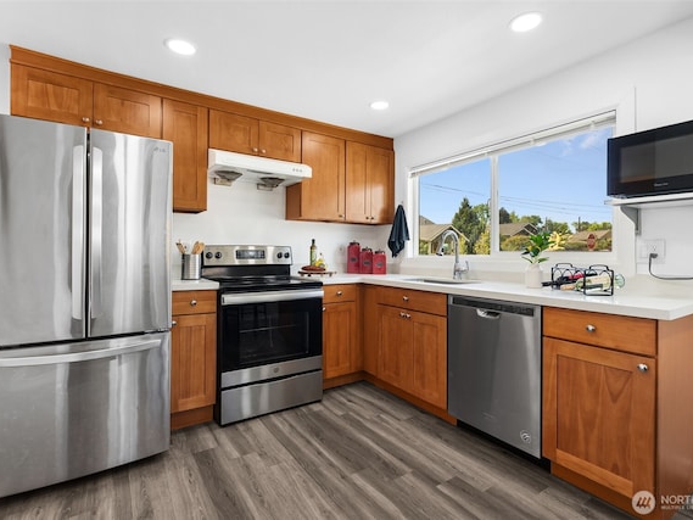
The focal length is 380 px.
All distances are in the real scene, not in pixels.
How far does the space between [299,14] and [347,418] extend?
2.49 m

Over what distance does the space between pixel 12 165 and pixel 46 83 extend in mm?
908

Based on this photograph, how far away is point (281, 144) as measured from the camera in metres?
3.28

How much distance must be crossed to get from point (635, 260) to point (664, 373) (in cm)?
79

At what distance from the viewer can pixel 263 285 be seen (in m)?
2.73

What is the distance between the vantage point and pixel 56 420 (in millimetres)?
1873

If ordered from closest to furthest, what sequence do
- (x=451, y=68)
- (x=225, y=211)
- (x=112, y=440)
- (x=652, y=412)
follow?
1. (x=652, y=412)
2. (x=112, y=440)
3. (x=451, y=68)
4. (x=225, y=211)

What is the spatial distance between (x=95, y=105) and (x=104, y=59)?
299mm

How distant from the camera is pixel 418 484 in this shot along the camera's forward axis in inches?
75.4

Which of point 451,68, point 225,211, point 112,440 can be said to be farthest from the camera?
point 225,211

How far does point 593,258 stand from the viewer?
2.35m

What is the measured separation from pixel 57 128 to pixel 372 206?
2.57 m

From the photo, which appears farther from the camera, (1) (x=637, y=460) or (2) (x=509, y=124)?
(2) (x=509, y=124)

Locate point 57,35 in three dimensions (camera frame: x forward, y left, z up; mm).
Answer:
(2133, 1596, 1240)

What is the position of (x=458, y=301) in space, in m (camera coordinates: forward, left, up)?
(2.42, -0.72, -0.27)

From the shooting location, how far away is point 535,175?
110 inches

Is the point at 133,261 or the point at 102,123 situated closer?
the point at 133,261

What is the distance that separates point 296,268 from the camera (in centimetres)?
368

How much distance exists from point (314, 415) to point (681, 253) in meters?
2.41

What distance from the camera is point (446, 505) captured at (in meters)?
1.75

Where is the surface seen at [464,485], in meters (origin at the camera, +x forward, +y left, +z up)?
(1.89, -0.60, -1.13)

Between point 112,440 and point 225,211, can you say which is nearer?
point 112,440

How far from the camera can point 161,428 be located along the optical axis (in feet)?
7.09
